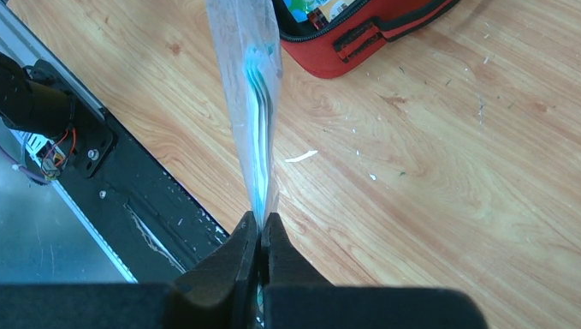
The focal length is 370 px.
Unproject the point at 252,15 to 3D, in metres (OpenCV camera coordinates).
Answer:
(-0.014, -0.054, 0.133)

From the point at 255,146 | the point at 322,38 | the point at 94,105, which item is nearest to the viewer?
the point at 255,146

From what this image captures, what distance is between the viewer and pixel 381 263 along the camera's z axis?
32.3cm

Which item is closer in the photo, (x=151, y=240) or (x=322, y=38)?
(x=322, y=38)

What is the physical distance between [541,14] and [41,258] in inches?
24.17

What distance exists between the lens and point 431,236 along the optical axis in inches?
12.25

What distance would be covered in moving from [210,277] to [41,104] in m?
0.45

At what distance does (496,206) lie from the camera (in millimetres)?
297

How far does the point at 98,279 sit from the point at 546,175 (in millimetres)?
473

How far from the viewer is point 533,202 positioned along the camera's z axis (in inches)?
11.36

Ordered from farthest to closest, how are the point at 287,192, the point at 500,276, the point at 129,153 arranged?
the point at 129,153 → the point at 287,192 → the point at 500,276

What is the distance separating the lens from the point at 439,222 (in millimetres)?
311

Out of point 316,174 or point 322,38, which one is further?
point 316,174

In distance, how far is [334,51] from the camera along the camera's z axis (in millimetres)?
296

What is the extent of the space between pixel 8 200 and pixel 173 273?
0.31 metres

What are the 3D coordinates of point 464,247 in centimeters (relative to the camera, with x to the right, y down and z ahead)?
(14.1, 6.7, 30.2)

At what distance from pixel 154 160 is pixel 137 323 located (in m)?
0.42

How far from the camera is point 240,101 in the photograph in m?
0.13

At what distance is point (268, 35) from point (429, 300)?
0.394ft

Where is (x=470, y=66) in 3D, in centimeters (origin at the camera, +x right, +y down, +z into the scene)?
(15.2, -8.3, 31.6)

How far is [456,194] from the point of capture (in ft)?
1.01

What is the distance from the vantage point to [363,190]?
33.6cm

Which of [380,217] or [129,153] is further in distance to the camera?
[129,153]
